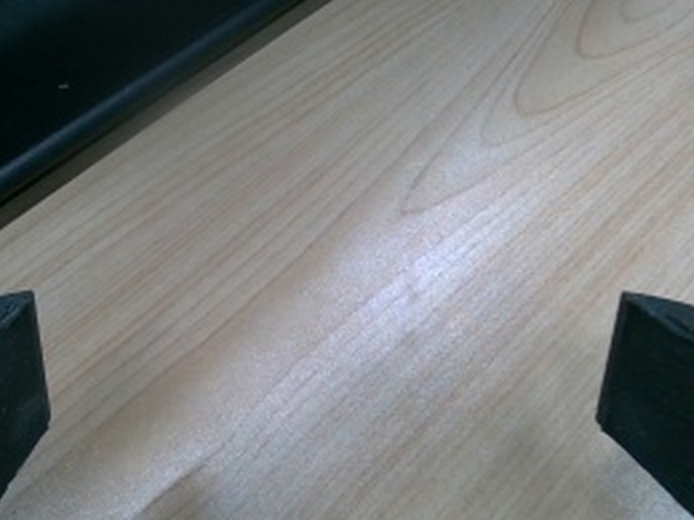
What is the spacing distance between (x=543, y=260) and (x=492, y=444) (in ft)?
0.17

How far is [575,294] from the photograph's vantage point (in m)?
0.15

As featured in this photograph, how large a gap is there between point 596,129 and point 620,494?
11.0cm

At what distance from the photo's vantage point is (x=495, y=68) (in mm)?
210

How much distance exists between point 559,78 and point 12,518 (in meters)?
0.20

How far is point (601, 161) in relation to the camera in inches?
7.11

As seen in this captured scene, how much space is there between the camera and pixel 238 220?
0.17 meters

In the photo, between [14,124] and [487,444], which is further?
[14,124]

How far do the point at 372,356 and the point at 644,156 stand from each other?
10.2cm

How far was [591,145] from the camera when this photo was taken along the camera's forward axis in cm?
18.5

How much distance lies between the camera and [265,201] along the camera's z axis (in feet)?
0.58

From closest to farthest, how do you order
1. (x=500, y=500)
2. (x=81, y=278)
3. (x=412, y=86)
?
1. (x=500, y=500)
2. (x=81, y=278)
3. (x=412, y=86)

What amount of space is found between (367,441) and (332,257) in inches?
2.10

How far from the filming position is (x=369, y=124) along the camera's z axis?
0.20 meters

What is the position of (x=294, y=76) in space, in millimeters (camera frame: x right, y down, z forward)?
(-20, -67, 214)

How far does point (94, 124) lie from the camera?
0.19m

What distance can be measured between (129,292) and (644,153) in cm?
15.4

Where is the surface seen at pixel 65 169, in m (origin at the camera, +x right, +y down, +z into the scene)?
(-0.097, -0.031, 0.189)

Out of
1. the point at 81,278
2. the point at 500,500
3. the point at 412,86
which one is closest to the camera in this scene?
the point at 500,500

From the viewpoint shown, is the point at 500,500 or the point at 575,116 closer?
the point at 500,500

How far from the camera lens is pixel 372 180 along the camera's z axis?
180 mm

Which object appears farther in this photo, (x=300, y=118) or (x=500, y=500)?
(x=300, y=118)

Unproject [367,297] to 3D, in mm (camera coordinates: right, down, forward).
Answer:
(5, 10, 155)
